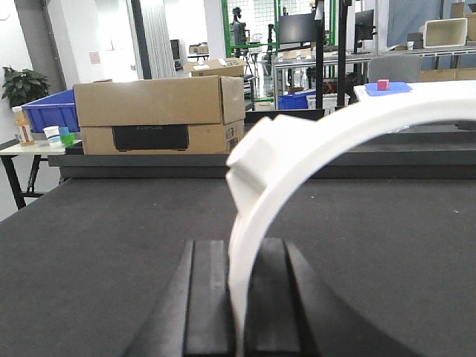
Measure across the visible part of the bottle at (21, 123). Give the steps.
Physical span ≈ 18.0 cm
Endpoints: (17, 107), (27, 145)
Span in the image = √((27 - 17)² + (145 - 107)²) = 39 px
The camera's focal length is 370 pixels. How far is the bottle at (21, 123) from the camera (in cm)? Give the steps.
Distance = focal length × physical span / span in the image = 370 × 18.0 / 39 = 170.8 cm
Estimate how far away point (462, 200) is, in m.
0.813
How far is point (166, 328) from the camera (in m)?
0.075
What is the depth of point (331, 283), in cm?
60.4
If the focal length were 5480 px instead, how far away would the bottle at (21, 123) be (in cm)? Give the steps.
Distance = focal length × physical span / span in the image = 5480 × 18.0 / 39 = 2529.2 cm
